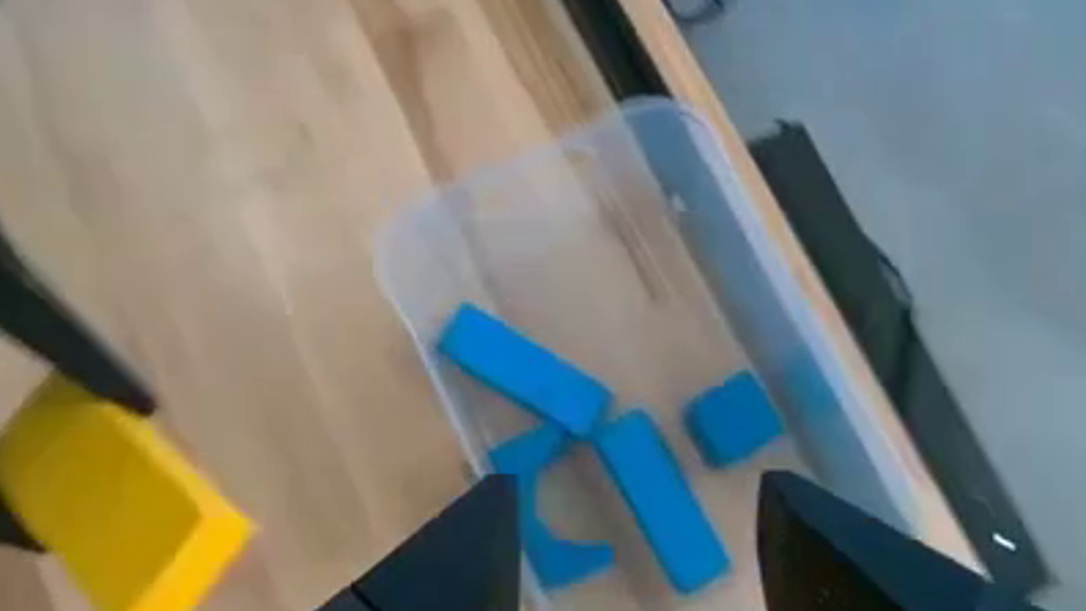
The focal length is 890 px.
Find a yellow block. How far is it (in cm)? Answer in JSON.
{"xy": [143, 530], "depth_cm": 17.3}
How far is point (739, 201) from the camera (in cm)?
36.9
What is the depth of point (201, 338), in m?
0.402
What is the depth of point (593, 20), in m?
0.437
